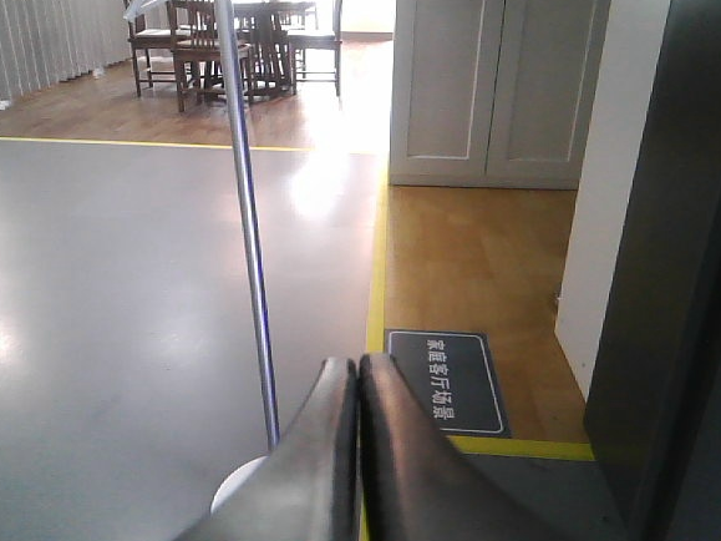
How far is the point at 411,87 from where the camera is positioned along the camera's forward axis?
2.79 metres

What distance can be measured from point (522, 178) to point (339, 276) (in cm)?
126.1

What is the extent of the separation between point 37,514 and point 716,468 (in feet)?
4.15

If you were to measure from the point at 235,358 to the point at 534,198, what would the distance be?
5.546ft

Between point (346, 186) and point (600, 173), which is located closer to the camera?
point (600, 173)

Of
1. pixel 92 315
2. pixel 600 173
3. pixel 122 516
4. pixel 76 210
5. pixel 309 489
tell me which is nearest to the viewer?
pixel 309 489

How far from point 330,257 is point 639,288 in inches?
50.53

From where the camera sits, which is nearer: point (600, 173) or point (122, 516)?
point (122, 516)

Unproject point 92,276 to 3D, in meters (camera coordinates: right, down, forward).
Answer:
(-0.925, 0.019, 2.121)

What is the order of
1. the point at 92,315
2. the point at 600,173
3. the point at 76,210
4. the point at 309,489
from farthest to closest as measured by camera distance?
the point at 76,210
the point at 92,315
the point at 600,173
the point at 309,489

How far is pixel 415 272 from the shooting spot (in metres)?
2.17

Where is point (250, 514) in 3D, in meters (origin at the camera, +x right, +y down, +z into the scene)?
(-0.012, 0.026, 0.068)

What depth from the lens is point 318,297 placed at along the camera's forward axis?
6.579 feet

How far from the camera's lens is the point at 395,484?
0.07 metres

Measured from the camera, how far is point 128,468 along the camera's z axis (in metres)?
1.35

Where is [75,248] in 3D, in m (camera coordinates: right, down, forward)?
(-1.072, -0.083, 2.305)

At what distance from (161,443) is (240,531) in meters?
1.46

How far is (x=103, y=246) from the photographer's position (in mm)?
2329

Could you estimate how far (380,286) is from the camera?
2.06 metres

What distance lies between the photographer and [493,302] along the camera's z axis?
1985 millimetres

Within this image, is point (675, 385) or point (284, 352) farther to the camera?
point (284, 352)

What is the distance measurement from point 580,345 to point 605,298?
0.695 feet

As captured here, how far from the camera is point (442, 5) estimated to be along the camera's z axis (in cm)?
261.7
